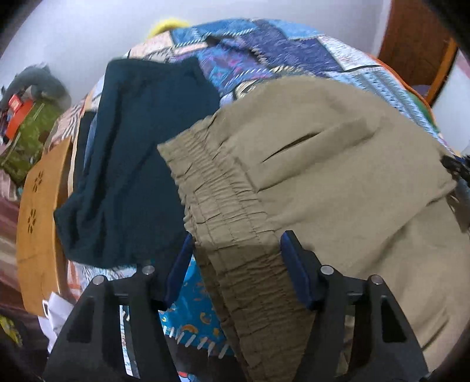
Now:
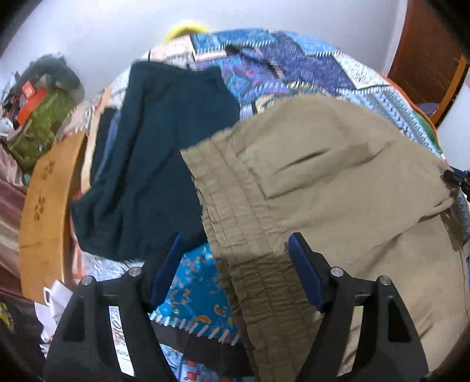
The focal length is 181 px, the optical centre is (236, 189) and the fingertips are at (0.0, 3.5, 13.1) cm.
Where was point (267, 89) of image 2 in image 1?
[249, 76]
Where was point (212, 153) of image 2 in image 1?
[192, 145]
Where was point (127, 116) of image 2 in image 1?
[103, 117]
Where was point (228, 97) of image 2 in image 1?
[208, 87]
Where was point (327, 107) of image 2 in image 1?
[313, 86]
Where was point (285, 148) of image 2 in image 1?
[272, 133]
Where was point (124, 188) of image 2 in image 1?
[105, 191]
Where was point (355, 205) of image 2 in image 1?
[353, 193]
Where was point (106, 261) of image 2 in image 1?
[95, 269]
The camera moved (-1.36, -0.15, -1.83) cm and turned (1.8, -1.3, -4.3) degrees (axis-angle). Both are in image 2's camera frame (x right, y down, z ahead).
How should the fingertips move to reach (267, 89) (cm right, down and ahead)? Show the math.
Match in image 1: (249, 76)
Lens distortion: too large to triangulate
Depth by eye ≈ 26.3 cm
Right of the camera ≈ 5.2 cm
Down from the camera ≈ -16.4 cm
From the fingertips = (right, down, depth) - fingertips = (5.2, -16.4, 26.3) - (0.0, 3.5, 13.1) = (5.2, -19.9, 13.2) cm
Is that point where the fingertips would close? no
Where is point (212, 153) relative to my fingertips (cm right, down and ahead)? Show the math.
Match in image 1: (192, 145)
Lens distortion: too large to triangulate
Depth by eye ≈ 17.4 cm
Right of the camera = (x - centre x) · depth / focal length = (212 - 236) · 17.4 / 181 = -2.3 cm
Down from the camera = (y - centre y) · depth / focal length = (153 - 189) · 17.4 / 181 = -3.5 cm
From the fingertips = (right, down, depth) - fingertips = (-2.3, -3.5, 17.4) - (0.0, 3.5, 13.1) = (-2.3, -7.0, 4.3) cm
Is that point where the fingertips would close? no
